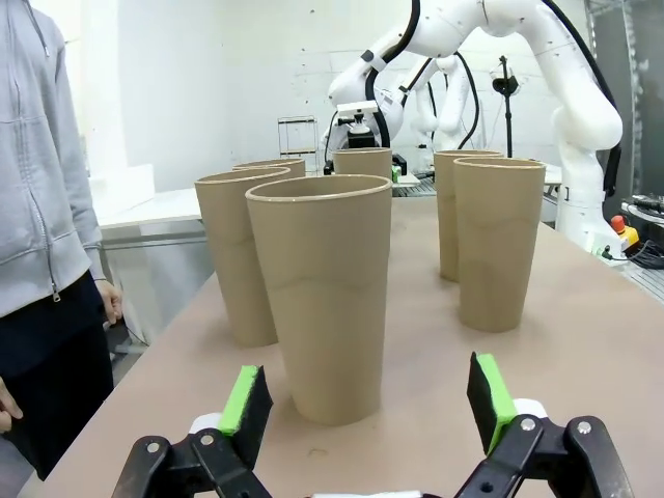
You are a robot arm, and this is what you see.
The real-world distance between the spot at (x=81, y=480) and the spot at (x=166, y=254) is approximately 1.96 m.
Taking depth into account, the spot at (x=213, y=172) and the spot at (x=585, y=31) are 4.17 m apart.
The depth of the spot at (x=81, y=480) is 0.18 m.
